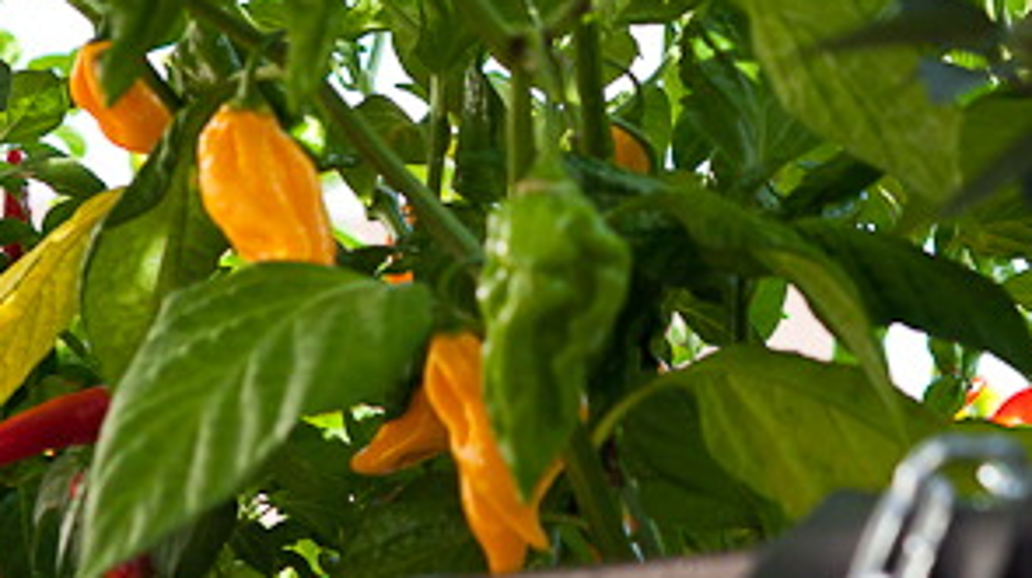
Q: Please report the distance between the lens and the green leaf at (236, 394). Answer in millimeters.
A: 615 mm.
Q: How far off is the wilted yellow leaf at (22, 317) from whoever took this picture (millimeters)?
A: 781 mm.
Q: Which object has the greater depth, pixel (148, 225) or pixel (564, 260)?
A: Pixel (148, 225).
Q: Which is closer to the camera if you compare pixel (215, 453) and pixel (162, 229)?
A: Pixel (215, 453).
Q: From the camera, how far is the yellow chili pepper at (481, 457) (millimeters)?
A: 652 mm.
